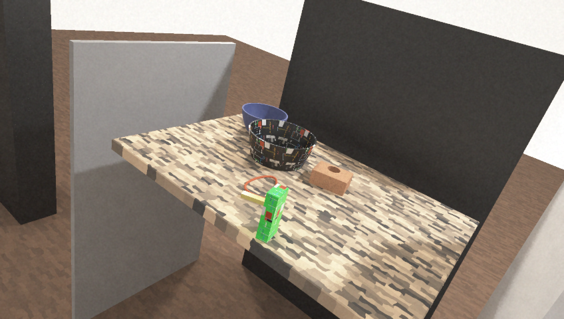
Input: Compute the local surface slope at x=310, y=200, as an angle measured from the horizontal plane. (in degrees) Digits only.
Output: 0
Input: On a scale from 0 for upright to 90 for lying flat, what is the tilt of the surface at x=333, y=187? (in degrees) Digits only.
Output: 0
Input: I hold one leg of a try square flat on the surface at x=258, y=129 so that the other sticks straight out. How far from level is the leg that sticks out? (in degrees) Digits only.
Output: 14
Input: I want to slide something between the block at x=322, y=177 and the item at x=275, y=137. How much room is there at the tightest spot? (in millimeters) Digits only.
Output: 32
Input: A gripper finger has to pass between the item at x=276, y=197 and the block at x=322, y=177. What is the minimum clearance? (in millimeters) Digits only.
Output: 237
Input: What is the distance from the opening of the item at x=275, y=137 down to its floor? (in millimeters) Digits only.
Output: 68
